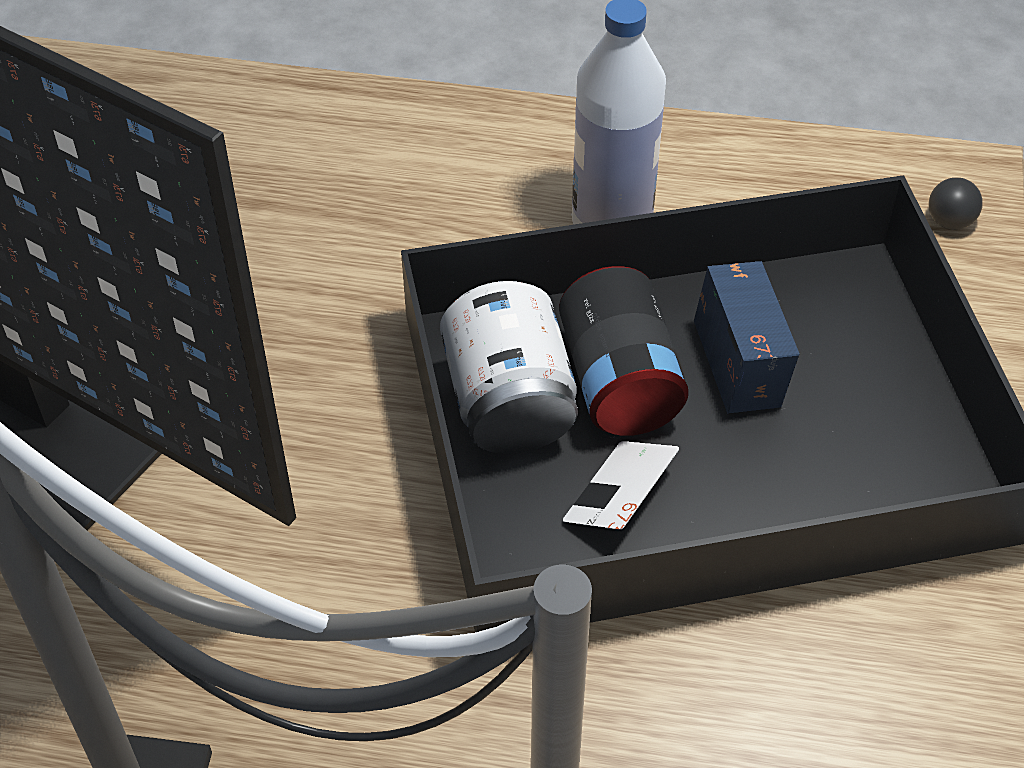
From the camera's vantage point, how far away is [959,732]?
3.454ft

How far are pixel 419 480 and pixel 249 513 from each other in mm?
125

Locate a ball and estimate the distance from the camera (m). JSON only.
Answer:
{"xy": [955, 203], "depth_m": 1.303}

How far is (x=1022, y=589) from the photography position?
1.120m

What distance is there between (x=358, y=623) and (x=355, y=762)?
11.87 inches

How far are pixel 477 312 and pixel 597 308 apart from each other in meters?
0.091

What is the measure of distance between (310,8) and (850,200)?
1.546m

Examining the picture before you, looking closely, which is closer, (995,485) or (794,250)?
(995,485)

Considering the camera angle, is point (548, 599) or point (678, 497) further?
point (678, 497)

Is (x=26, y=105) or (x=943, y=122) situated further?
(x=943, y=122)

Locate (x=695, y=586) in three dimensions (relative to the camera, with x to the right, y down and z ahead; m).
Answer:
(0.124, 0.137, 1.095)

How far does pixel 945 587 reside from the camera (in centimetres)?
112.1

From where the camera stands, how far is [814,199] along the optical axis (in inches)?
49.71

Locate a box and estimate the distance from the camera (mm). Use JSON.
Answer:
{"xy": [745, 337], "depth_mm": 1174}

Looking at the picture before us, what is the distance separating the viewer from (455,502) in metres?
1.087

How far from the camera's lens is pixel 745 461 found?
118.5 cm

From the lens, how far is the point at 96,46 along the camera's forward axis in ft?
4.862

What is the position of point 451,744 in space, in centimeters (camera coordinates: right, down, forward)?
(-3.9, 23.4, 104.8)

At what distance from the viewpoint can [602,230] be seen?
48.85 inches
